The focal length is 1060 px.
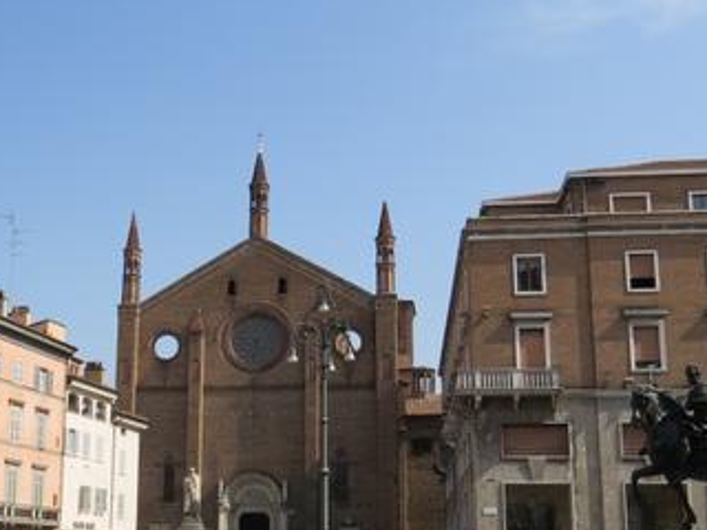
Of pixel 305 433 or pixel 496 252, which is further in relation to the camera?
pixel 305 433

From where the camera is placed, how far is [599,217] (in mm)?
41361

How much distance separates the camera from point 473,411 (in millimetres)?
40285

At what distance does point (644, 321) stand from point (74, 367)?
96.5 ft

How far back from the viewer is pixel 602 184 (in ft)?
150

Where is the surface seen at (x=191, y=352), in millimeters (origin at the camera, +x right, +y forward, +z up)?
(-9494, 61066, -5105)

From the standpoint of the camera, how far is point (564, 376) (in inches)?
1565

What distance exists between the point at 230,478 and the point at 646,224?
2869cm

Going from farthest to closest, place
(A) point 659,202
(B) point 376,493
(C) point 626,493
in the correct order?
(B) point 376,493
(A) point 659,202
(C) point 626,493

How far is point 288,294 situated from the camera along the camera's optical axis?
62.5 m

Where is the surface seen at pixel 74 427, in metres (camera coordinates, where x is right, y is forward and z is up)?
(-13.64, 50.25, -7.92)

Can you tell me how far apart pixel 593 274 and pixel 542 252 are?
2.05 metres

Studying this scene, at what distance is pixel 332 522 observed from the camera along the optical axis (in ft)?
188

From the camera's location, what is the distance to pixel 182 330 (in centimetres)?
6250

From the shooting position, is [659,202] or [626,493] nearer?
[626,493]

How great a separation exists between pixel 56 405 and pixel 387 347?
787 inches

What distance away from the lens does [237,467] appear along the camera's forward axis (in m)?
59.3

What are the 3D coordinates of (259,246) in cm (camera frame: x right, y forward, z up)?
(-570, 6389, 111)

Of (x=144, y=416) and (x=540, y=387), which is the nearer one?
(x=540, y=387)

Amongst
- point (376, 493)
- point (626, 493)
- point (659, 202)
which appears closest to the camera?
point (626, 493)

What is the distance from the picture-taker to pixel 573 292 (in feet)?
134

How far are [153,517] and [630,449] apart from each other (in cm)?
2961

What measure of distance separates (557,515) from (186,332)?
28.1 metres
